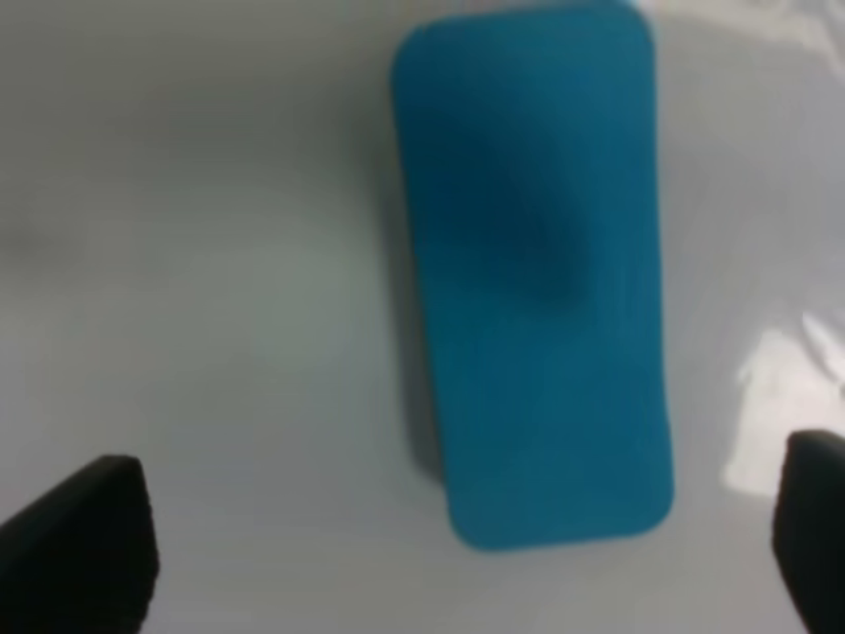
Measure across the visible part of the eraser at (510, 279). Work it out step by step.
Real span: about 5.1 cm
Edges: (418, 291), (661, 261)
Span in the image = sqrt((661 - 418)^2 + (291 - 261)^2) = 245 px
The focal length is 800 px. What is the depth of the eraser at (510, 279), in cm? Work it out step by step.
Depth = focal length * real span / span in the image = 800 * 5.1 / 245 = 16.7 cm
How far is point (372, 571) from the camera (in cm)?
20.3
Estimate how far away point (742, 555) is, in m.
0.20
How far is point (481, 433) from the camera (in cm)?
17.8
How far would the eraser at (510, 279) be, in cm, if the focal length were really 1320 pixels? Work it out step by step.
Depth = focal length * real span / span in the image = 1320 * 5.1 / 245 = 27.5 cm
